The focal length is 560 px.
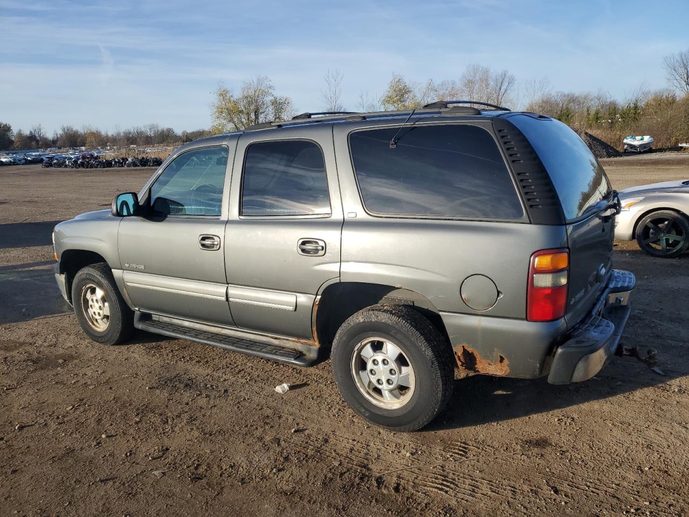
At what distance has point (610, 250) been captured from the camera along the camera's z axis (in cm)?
423

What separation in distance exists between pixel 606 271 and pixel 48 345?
16.7ft

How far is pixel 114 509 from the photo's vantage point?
2965 millimetres

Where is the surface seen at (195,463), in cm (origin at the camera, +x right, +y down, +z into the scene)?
(-90, 123, 339)

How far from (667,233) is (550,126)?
17.3 ft

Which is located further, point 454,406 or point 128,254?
point 128,254

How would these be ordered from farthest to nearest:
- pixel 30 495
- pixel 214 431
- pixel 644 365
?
pixel 644 365
pixel 214 431
pixel 30 495

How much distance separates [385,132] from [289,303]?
1371mm

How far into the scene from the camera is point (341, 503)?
2963 mm

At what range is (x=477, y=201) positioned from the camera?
10.9 feet

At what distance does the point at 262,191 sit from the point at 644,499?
3.09 m

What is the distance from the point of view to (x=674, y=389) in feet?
13.4

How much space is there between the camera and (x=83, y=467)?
3383mm

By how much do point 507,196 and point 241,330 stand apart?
7.72 feet

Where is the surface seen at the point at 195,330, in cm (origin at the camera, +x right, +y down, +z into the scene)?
(-127, 61, 479)

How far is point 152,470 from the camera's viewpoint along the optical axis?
333cm

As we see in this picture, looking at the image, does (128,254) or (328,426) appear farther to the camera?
(128,254)

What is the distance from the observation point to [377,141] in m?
3.75

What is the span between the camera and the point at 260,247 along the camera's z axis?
4.11 m

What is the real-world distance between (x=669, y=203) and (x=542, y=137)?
18.0ft

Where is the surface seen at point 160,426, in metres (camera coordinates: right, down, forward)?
(-1.26, 1.15, 3.86)

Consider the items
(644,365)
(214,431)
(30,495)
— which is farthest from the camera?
(644,365)
